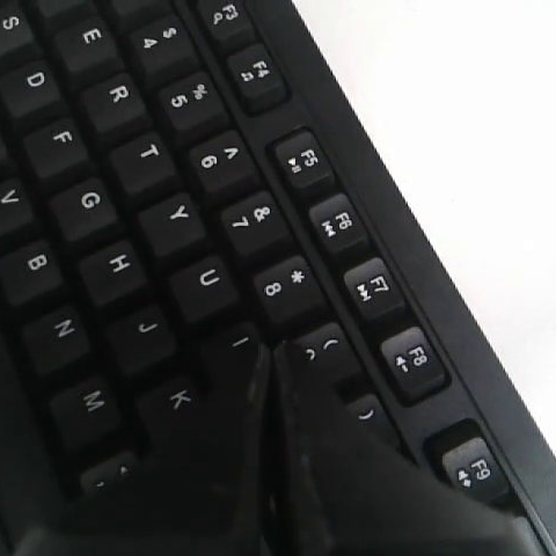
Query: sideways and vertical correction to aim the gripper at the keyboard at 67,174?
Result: 5.3 cm to the left / 4.0 cm up
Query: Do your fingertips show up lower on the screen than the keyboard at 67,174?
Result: yes
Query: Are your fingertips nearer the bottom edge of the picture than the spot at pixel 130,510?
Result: no
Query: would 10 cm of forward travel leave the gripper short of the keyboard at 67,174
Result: no
